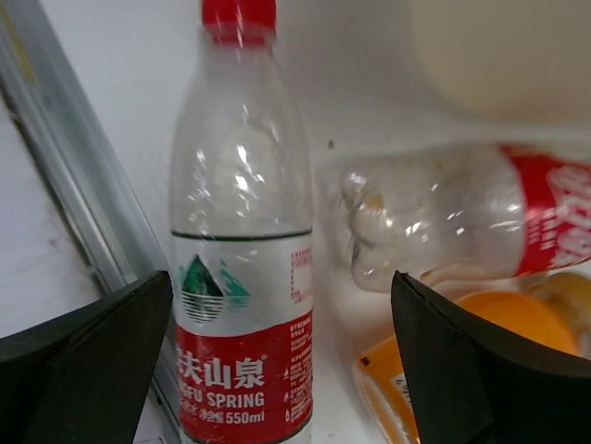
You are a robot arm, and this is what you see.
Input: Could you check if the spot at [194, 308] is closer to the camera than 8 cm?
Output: no
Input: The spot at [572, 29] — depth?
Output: 20.1 cm
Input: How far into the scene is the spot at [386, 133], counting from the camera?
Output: 21.1 cm
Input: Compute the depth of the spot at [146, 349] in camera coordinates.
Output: 12.5 cm
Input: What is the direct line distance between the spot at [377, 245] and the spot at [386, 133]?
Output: 6.2 cm
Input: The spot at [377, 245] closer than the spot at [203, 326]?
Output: no
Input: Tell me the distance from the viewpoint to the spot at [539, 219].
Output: 15.4 cm
